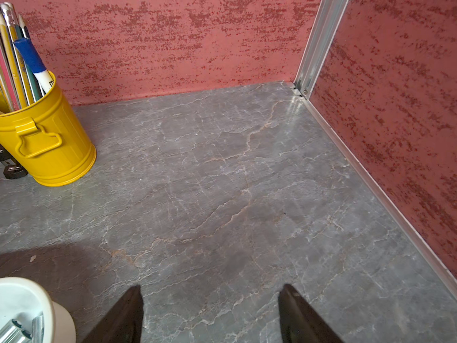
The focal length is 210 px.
Vertical direction of the yellow pen cup near (40,133) from the blue-capped marker near (24,45) in the frame: down
On the horizontal axis of the image, the blue-capped marker near (24,45) is positioned relative to the gripper on the left.
The yellow pen cup near (40,133) is, relative to the gripper in this image, on the left.
